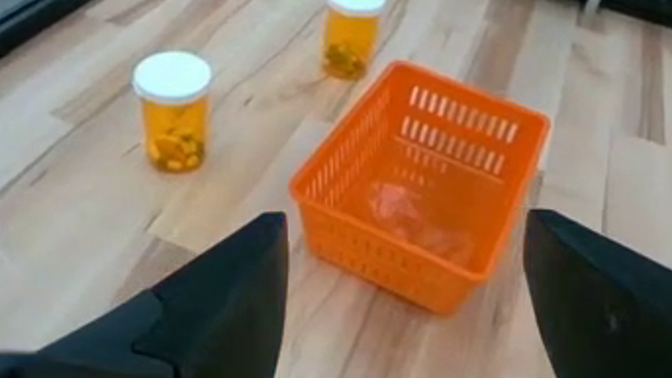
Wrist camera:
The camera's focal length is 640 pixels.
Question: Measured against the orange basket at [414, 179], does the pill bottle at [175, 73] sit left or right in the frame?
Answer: Left

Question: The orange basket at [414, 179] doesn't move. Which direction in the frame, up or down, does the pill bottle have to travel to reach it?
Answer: Down

